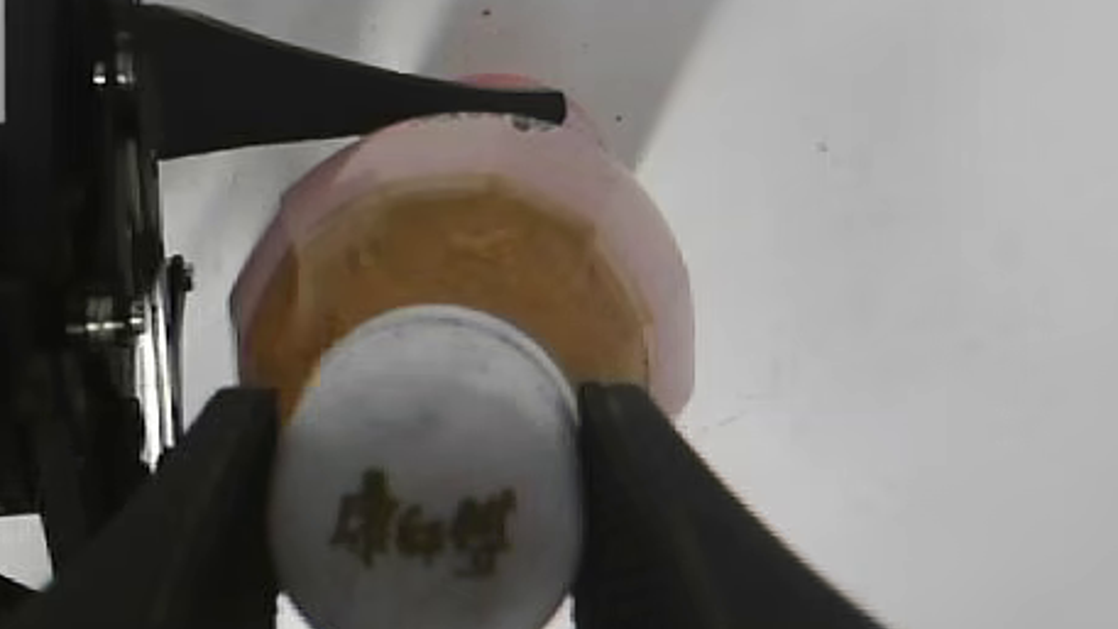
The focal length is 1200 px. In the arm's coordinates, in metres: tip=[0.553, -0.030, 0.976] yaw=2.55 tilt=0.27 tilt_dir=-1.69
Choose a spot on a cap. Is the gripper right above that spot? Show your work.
Cap: at (426, 522)
Spot straight below the gripper: (432, 476)
Gap right in the image ~ 0.002 m
Gap up in the image ~ 0.004 m
Image right, in the arm's axes = (cos(yaw), sin(yaw)) = (cos(2.55), sin(2.55)) = (-0.830, 0.558)
Image up, in the arm's axes = (-sin(yaw), cos(yaw)) = (-0.558, -0.830)
Move = gap right * image right + gap up * image up = 0.002 * (-0.830, 0.558) + 0.004 * (-0.558, -0.830) = (-0.004, -0.002) m
Goal = tip + move = (0.553, -0.030) + (-0.004, -0.002) = (0.549, -0.032) m
Distance to move = sqrt((-0.004)**2 + (-0.002)**2) = 0.004 m
Lined up (within 0.02 m)? 0.004 < 0.02, so yes
